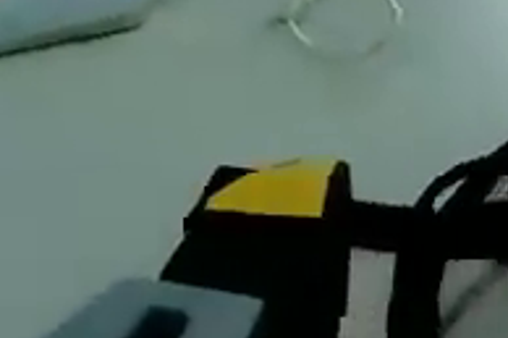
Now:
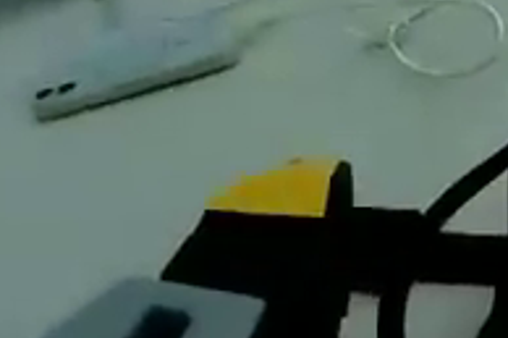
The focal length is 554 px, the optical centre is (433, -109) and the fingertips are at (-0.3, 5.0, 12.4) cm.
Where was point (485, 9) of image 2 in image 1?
out of view
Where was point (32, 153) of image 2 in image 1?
out of view
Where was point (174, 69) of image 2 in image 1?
[80, 25]
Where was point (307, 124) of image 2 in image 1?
[207, 90]
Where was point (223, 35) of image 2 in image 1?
out of view
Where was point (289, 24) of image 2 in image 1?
out of view
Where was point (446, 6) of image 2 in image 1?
out of view
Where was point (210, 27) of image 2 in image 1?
out of view
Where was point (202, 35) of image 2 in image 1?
out of view
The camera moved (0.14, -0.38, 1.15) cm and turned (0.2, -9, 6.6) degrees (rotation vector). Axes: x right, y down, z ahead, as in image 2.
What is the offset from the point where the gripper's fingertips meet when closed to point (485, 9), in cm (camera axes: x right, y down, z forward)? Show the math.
Match in image 1: out of view, so can't triangulate
Estimated depth ≈ 32.7 cm
Right of the camera = (x − centre x) × depth / focal length = (485 − 433) × 32.7 / 554 = 3.1 cm
Down from the camera = (y − centre y) × depth / focal length = (9 − (-109)) × 32.7 / 554 = 7.0 cm
Offset = (right, down, depth) − fingertips = (3.1, 7.0, 32.7) − (-0.3, 5.0, 12.4) = (3.4, 2.0, 20.3) cm
Is that point where the fingertips would close? no
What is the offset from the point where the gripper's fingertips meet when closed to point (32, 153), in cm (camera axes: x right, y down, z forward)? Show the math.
Match in image 1: out of view, so can't triangulate
Estimated depth ≈ 21.9 cm
Right of the camera ≈ -22.1 cm
Down from the camera ≈ 14.4 cm
Offset = (right, down, depth) − fingertips = (-22.1, 14.4, 21.9) − (-0.3, 5.0, 12.4) = (-21.8, 9.4, 9.5) cm
Is that point where the fingertips would close? no
